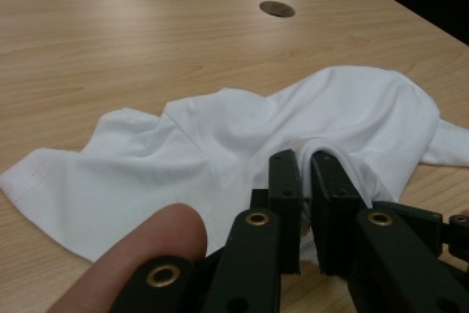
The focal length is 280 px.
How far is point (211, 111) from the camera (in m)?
0.201
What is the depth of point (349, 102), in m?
0.224
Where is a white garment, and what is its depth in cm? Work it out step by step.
Position in the image: (215, 150)
Edges: (19, 210), (451, 124)
Size in pixels = √((451 − 19)² + (210 − 124)²) = 440 px
Real size ≈ 32.8 cm
Depth = focal length × real size ÷ size in pixels = 280 × 32.8 ÷ 440 = 20.9 cm
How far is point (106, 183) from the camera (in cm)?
16.5
